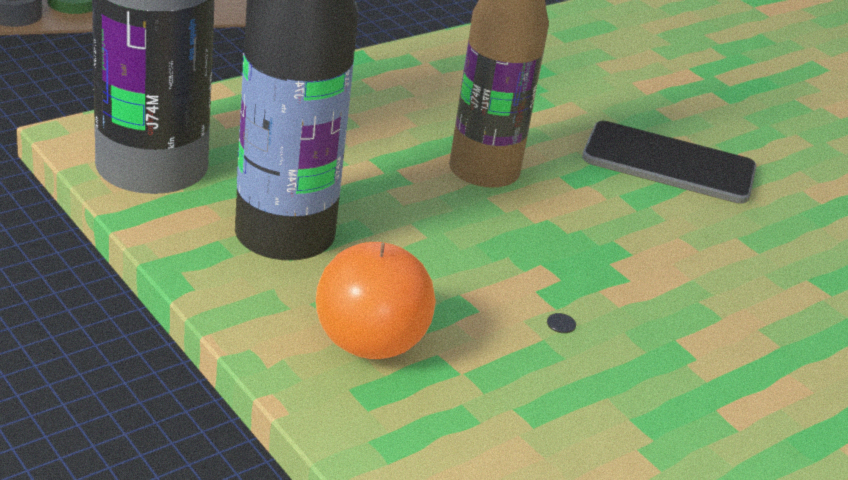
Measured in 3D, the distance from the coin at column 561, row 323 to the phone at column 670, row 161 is 25.6 centimetres.
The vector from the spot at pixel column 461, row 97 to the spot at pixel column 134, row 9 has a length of 27.3 centimetres.
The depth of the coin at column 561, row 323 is 98.7 centimetres.
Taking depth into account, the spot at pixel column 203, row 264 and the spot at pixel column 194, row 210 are 6.8 centimetres apart.
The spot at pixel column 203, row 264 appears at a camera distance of 99.5 centimetres.
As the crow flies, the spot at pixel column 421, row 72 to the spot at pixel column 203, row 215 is 31.1 centimetres.
